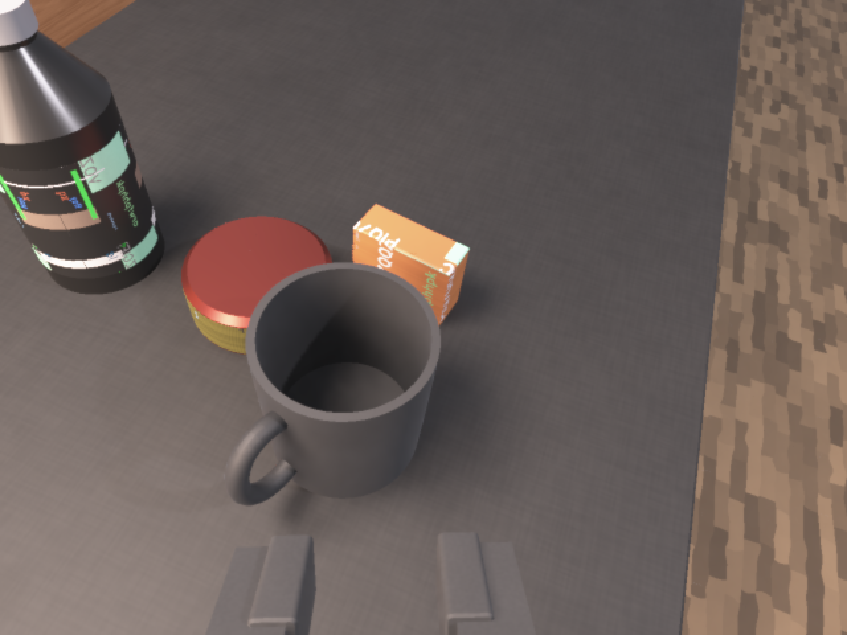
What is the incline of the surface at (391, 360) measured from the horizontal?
89 degrees

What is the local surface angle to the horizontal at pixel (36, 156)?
90 degrees

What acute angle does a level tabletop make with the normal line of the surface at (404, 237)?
90 degrees

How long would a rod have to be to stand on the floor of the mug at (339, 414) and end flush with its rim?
80 mm

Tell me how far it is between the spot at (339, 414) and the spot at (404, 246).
136 mm

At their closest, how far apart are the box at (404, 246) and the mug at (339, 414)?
46 mm

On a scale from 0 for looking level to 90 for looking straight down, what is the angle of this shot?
53 degrees

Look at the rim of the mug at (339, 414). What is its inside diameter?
75 mm

